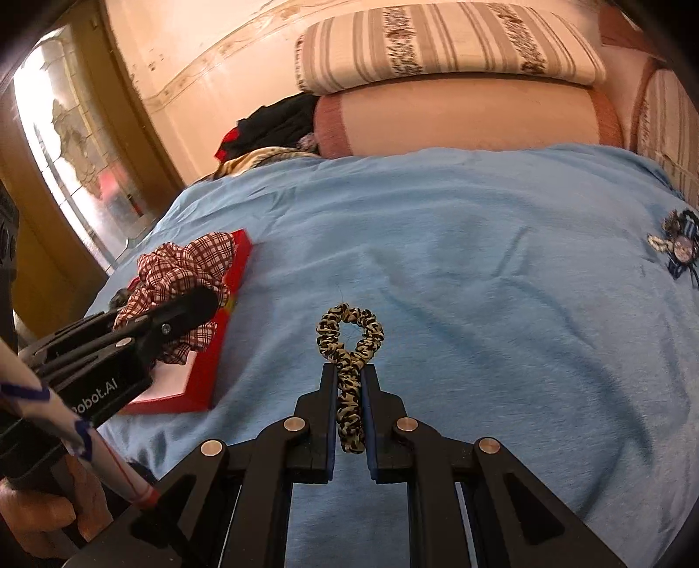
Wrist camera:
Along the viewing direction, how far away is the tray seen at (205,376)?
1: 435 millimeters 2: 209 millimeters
2
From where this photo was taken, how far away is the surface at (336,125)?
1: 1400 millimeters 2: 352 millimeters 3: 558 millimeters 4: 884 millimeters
3
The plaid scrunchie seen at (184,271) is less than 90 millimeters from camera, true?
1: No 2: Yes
1
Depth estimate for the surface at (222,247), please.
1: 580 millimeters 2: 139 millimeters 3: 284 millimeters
2
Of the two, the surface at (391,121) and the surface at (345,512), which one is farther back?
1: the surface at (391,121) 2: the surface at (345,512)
1
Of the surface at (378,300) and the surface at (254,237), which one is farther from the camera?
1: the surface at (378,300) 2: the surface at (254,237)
2
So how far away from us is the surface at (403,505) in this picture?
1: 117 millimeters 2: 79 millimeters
1
